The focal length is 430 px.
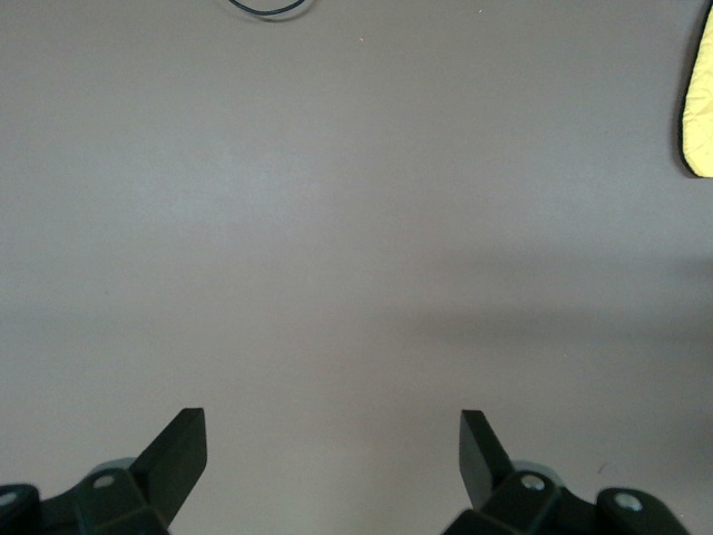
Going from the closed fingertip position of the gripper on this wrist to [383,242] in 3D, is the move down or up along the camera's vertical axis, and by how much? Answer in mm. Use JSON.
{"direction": "up", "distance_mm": 103}

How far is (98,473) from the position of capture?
0.352 ft

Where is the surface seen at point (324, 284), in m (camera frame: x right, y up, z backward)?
(-0.048, -0.017, -0.594)

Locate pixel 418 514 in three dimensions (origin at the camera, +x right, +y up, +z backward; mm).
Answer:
(86, -357, -633)

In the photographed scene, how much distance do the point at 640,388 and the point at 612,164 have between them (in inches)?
12.37

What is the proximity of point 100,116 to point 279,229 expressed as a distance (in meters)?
0.283

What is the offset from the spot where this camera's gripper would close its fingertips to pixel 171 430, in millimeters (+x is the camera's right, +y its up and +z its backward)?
(-48, 14, 32)

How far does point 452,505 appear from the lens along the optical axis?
630 millimetres

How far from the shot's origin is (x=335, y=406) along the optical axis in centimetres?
61.6

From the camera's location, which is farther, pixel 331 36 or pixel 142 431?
pixel 142 431

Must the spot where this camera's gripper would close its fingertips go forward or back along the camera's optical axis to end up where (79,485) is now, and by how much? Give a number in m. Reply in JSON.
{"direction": "back", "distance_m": 0.059}

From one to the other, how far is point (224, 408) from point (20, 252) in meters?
0.360

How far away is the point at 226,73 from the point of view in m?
0.566

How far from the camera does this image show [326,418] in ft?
2.029

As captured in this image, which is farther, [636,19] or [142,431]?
[142,431]

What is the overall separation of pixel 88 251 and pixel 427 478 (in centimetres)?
58.0

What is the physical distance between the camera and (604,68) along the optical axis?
55.4 cm

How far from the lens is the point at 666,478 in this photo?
0.618 metres

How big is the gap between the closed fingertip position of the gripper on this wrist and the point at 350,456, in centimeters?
50.4

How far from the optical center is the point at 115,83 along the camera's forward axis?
570mm

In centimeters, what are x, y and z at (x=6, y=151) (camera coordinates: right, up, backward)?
(-48.3, 16.5, -58.4)

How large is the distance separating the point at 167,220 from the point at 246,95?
0.200 metres

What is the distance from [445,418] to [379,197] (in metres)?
0.324

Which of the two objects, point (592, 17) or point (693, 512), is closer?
point (592, 17)

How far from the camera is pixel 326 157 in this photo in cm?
57.5
